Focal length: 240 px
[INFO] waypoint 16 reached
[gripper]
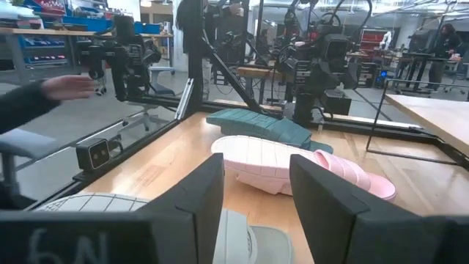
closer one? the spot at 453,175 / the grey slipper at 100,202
grey slipper at 100,202
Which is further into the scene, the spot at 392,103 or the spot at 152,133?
spot at 152,133
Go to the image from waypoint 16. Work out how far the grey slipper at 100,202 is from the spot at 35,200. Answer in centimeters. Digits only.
20.1
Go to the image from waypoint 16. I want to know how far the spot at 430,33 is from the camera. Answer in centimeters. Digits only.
387.4
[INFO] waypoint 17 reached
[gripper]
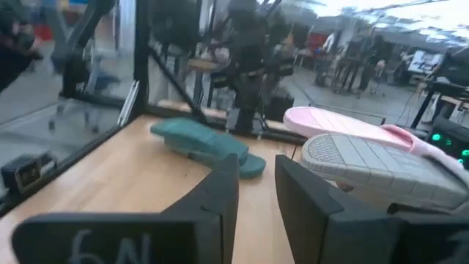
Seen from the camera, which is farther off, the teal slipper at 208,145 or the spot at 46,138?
spot at 46,138
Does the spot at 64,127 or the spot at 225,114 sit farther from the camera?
spot at 64,127
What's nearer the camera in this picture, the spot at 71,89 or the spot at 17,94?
spot at 71,89
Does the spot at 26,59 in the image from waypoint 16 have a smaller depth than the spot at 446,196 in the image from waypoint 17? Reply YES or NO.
NO
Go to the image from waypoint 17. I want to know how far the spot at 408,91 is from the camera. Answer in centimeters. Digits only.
373.6
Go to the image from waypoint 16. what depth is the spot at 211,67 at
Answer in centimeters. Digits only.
80.9
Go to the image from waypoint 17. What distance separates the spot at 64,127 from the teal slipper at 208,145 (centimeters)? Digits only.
243.4
